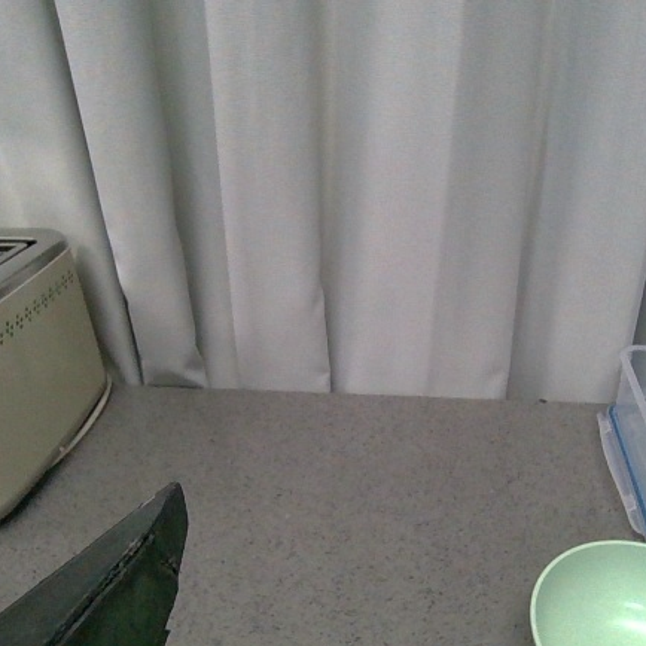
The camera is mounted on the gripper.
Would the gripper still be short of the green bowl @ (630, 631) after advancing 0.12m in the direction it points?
yep
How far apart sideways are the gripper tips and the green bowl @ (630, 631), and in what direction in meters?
right by 0.165m
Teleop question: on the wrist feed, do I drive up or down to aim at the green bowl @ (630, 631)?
down
